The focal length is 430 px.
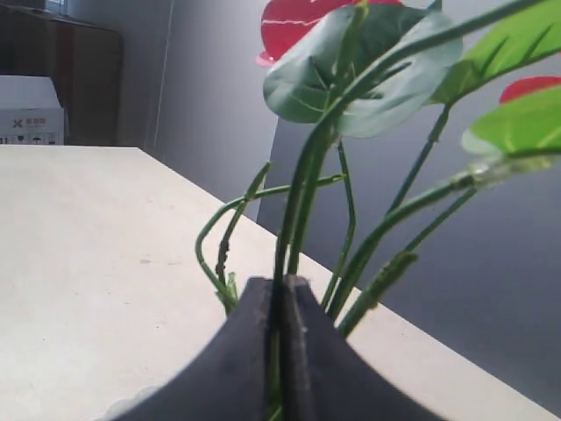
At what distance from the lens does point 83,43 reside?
163.2 centimetres

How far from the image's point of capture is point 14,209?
51.1 cm

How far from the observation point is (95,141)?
5.829ft

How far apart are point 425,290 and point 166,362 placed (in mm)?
531

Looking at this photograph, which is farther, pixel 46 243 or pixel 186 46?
pixel 186 46

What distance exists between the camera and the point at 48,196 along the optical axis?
0.567 metres

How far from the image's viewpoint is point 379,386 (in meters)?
0.068

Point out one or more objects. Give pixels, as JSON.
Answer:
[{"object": "red bloom", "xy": [299, 27]}, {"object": "stem", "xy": [299, 210]}]

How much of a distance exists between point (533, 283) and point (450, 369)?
0.319m

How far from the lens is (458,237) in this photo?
696mm

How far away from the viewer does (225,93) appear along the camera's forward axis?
1.253m

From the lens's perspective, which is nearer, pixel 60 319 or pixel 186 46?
pixel 60 319

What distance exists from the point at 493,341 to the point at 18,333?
639 mm

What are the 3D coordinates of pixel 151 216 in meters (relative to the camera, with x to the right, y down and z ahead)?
(-0.169, 0.032, 0.572)

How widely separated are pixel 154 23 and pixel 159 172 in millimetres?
979

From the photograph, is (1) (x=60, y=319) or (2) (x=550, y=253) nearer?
(1) (x=60, y=319)

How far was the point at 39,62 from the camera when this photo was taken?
161.9cm

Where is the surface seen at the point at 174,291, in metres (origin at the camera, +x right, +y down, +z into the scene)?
(-0.100, 0.095, 0.416)
